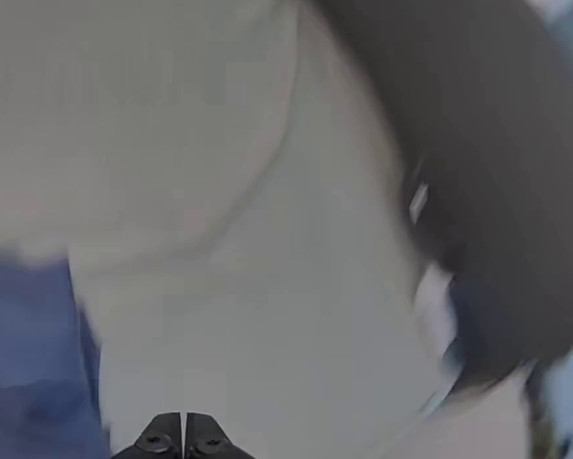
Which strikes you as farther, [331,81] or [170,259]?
[331,81]

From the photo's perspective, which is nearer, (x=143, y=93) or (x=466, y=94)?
(x=143, y=93)

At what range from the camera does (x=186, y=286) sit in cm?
23.9

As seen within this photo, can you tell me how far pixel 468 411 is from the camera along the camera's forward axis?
0.635 metres

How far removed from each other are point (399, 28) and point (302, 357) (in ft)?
2.804

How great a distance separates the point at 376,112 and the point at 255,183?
632 mm

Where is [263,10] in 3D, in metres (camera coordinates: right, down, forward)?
(-0.021, -0.422, 0.658)

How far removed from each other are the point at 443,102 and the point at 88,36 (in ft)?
2.480

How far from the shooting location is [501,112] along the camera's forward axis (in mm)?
716

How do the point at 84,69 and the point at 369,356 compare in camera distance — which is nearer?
the point at 84,69

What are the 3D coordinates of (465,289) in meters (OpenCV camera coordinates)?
(0.377, 0.115, 0.735)

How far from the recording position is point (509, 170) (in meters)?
0.705

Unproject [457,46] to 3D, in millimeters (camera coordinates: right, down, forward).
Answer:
(416, -413, 769)

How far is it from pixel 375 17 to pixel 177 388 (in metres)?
0.996

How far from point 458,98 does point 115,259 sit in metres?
0.812

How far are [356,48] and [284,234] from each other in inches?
29.77

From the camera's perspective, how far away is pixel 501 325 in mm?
684

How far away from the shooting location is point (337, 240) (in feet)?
1.543

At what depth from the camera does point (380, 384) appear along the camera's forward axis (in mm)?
442

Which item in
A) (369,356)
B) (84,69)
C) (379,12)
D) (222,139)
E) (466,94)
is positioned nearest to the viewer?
(84,69)

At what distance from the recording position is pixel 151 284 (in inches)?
8.53

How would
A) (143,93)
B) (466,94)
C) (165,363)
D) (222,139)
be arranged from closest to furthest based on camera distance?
(165,363) → (143,93) → (222,139) → (466,94)

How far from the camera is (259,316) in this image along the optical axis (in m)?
0.293
